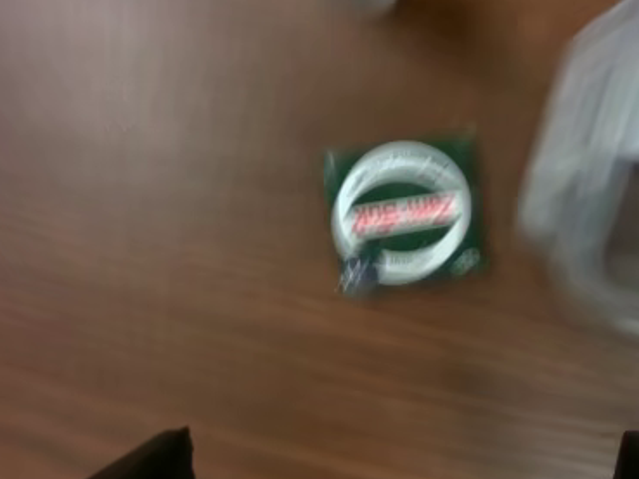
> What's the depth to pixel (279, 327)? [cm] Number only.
27.5
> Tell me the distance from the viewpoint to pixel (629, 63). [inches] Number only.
9.8
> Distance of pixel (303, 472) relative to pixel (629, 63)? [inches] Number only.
10.1
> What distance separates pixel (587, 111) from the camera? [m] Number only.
0.254
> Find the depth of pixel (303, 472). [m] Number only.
0.284
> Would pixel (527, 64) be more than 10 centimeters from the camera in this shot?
yes
